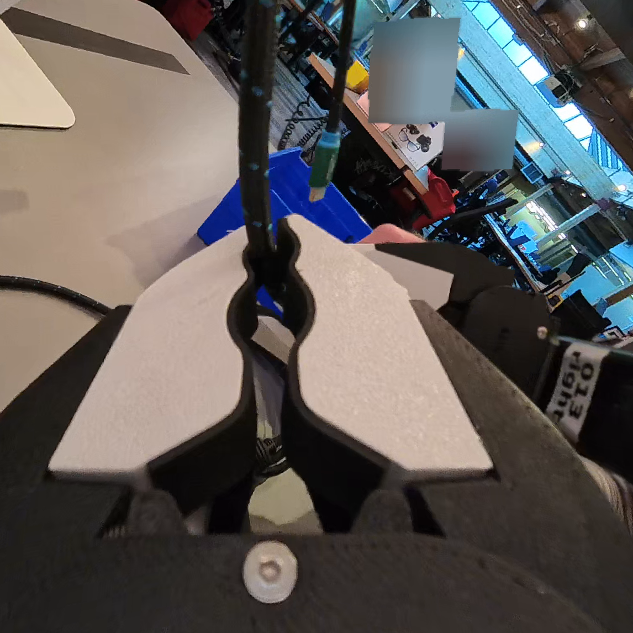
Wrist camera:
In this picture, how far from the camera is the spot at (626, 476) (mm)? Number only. 166
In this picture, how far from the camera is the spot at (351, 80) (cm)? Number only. 219.4
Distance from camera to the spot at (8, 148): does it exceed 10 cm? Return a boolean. true
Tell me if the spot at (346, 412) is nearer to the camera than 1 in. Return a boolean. false
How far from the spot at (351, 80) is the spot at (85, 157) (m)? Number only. 2.139
